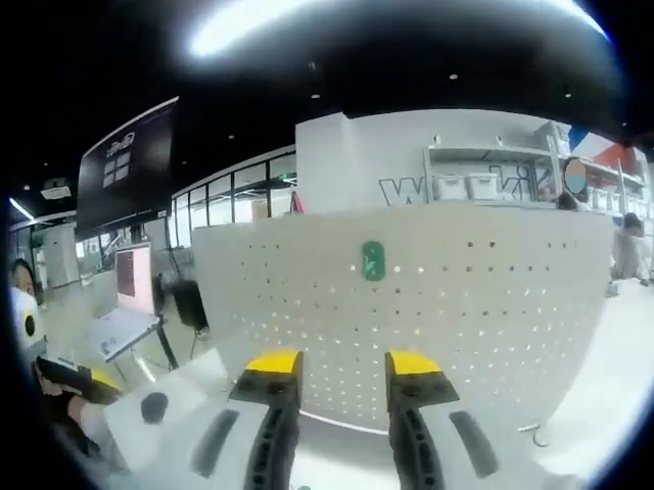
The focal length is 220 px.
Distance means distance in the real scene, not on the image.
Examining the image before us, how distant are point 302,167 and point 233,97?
1.387 meters

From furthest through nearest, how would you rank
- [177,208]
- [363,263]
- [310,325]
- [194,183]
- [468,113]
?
[177,208]
[194,183]
[468,113]
[310,325]
[363,263]

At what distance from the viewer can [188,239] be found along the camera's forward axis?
184.51 inches

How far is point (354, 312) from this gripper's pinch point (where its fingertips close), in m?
0.126

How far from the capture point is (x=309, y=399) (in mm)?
316

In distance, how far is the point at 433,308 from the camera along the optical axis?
21.6 centimetres

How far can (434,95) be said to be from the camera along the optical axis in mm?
1951

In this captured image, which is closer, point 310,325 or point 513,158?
point 310,325

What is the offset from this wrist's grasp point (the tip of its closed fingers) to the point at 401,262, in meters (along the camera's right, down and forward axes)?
(0.052, -0.042, 0.095)

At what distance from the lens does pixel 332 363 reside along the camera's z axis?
0.278 meters

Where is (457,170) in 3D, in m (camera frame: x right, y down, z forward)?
(1.376, -0.941, 2.172)

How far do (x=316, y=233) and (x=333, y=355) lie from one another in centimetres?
16.9

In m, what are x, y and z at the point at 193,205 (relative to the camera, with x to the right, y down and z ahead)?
(-4.085, -1.242, 4.899)

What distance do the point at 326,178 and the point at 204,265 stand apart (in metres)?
2.490

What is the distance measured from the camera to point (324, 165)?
2643mm

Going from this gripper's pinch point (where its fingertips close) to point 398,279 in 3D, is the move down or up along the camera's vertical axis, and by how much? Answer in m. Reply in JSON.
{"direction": "up", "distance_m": 0.024}

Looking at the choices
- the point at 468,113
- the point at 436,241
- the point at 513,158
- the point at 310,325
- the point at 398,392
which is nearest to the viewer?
the point at 398,392

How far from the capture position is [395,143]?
2459 millimetres

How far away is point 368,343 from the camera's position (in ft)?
0.825

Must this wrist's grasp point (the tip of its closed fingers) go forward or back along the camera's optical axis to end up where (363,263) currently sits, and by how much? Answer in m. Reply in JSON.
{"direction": "forward", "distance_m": 0.111}

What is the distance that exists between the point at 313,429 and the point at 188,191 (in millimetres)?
6582

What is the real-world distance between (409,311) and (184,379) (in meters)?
0.578

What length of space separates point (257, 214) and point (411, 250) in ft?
14.011

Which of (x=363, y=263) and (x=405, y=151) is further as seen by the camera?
(x=405, y=151)

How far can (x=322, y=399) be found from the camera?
0.994 feet

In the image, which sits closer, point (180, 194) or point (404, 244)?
point (404, 244)

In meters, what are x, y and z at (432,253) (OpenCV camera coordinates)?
(0.094, 0.003, 0.208)
